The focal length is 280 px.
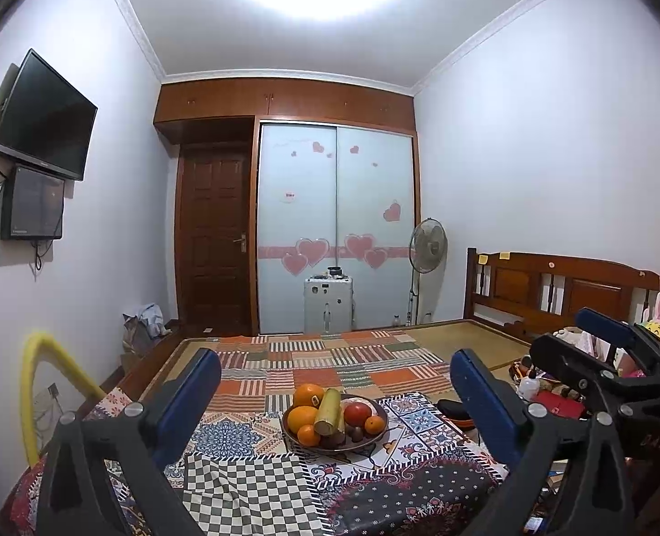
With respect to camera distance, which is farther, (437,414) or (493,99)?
(493,99)

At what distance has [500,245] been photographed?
1.553 m

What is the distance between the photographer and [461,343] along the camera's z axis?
139.6 centimetres

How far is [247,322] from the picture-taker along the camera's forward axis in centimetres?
285.7

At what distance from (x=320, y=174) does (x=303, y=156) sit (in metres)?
0.229

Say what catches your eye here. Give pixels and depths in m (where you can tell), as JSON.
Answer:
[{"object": "cloth", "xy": [254, 490], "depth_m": 0.295}, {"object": "wooden headboard", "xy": [562, 286], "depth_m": 1.081}, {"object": "yellow tube", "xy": [29, 379]}, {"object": "fan", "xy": [428, 246], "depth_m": 2.054}, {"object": "white case", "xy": [327, 302], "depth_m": 2.082}, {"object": "red tomato", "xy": [357, 412], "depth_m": 0.439}]

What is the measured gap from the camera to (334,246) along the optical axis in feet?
8.069

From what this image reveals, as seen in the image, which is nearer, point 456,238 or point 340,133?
point 456,238

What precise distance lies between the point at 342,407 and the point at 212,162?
2968 millimetres

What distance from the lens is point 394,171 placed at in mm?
2513

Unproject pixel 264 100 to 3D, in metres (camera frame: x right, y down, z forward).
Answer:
(-0.609, -1.541, 2.180)

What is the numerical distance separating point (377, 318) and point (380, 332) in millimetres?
938

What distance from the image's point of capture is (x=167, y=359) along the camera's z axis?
43.60 inches

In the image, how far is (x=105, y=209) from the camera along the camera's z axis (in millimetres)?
1391

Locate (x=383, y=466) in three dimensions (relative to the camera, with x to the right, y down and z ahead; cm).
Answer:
(8.2, 31.2, 35.1)

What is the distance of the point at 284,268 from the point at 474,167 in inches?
68.79

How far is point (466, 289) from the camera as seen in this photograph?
187.6cm

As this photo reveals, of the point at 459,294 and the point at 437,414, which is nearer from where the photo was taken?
the point at 437,414
